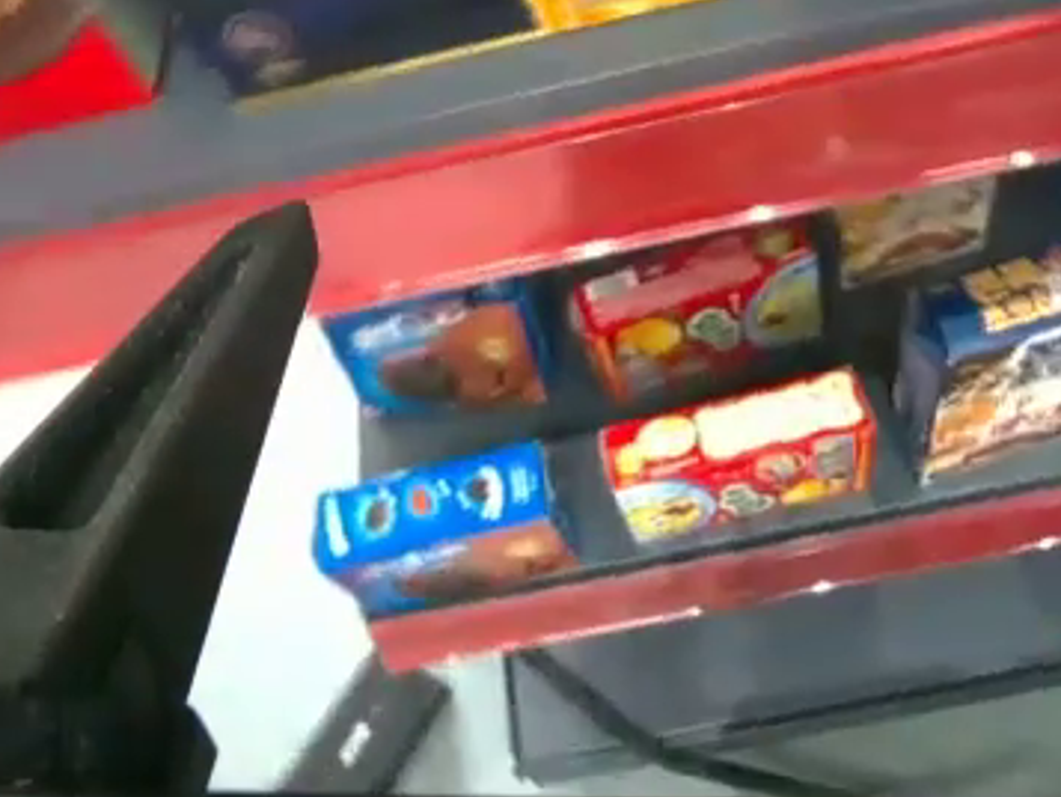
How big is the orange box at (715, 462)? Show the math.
Physical span ≈ 14.9 cm
Endpoints: (614, 487), (871, 425)
Span in the image = √((871 - 614)² + (487 - 425)²) = 264 px
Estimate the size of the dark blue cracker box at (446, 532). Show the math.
Physical span ≈ 13.7 cm
Endpoints: (319, 564), (553, 506)
Span in the image = √((553 - 319)² + (564 - 506)²) = 241 px
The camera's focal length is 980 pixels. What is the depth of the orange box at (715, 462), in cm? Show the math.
Depth = focal length × physical span / span in the image = 980 × 14.9 / 264 = 55.3 cm
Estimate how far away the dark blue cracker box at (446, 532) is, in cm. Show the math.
Depth = focal length × physical span / span in the image = 980 × 13.7 / 241 = 55.7 cm
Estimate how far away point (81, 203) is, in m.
0.268
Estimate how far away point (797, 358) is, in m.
0.637
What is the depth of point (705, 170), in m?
0.265
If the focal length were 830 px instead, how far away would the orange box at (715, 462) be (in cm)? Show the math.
Depth = focal length × physical span / span in the image = 830 × 14.9 / 264 = 46.8 cm
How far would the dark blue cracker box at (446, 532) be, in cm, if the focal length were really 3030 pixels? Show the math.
Depth = focal length × physical span / span in the image = 3030 × 13.7 / 241 = 172.2 cm
